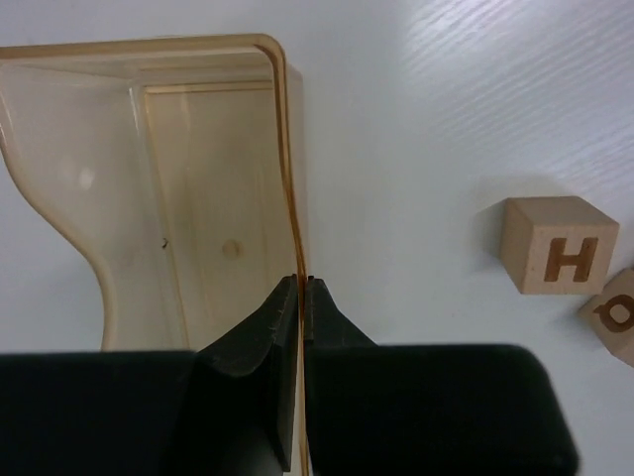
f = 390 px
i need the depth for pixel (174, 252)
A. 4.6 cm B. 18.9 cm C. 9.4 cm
B
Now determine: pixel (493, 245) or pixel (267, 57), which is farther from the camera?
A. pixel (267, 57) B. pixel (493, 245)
B
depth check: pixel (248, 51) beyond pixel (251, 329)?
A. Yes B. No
A
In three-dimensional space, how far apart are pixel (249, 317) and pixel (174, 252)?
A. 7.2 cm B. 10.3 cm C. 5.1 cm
B
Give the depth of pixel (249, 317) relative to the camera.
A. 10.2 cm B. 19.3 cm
A
